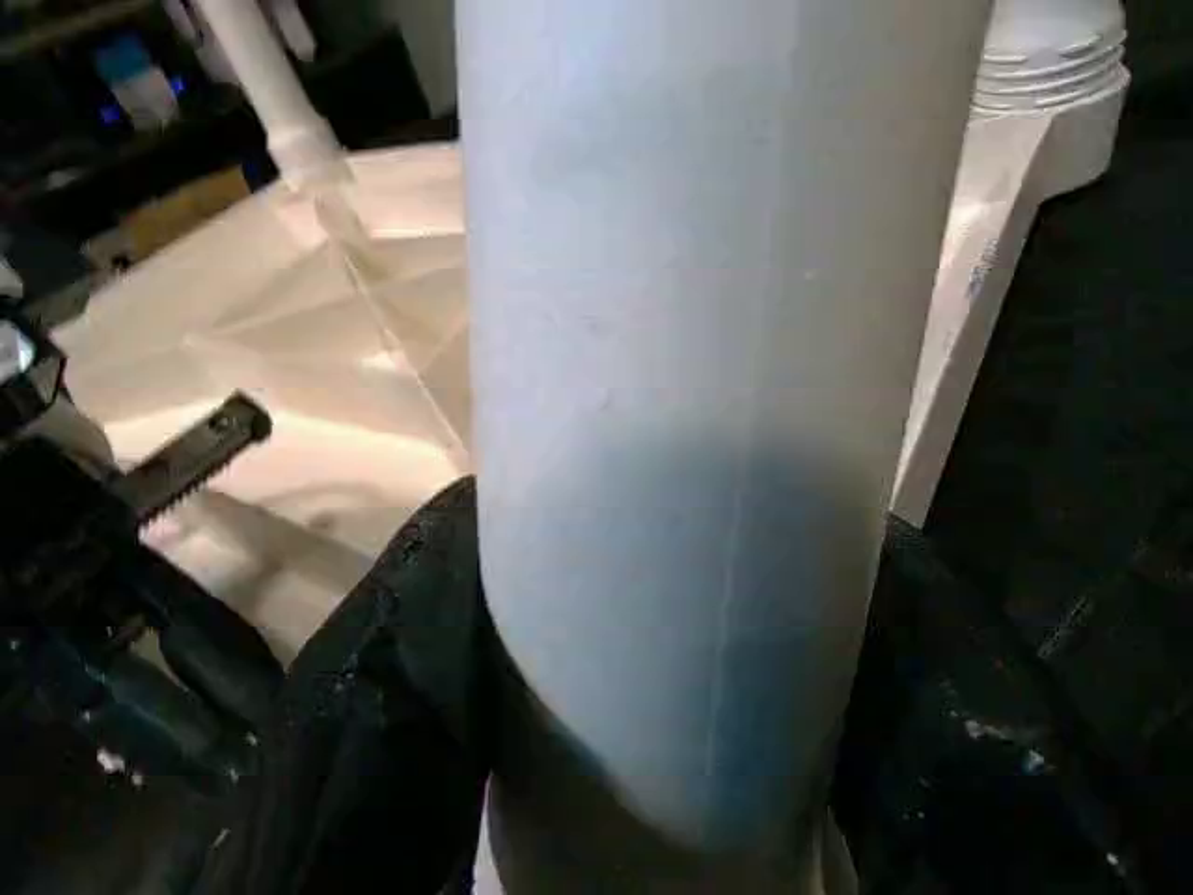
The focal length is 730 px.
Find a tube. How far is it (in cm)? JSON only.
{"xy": [711, 181], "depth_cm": 5.0}
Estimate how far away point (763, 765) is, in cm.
7.1
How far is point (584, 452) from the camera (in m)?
0.060
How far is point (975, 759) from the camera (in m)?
0.063
